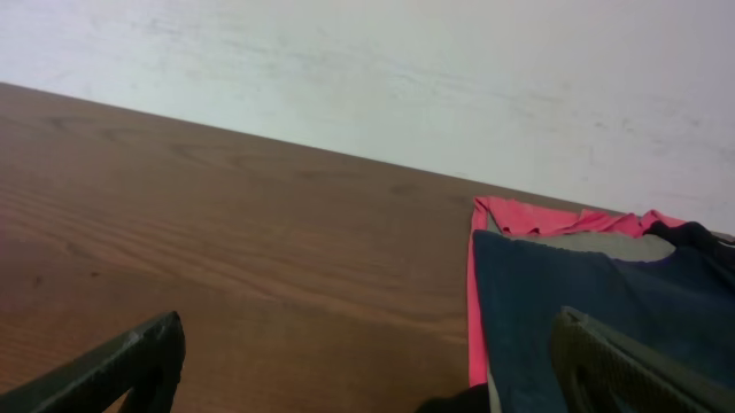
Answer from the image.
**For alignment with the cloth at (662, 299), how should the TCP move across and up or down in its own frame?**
Go 29.8 centimeters right and 17.0 centimeters down.

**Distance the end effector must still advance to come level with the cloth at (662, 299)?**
The cloth at (662, 299) is 22.8 centimeters ahead.

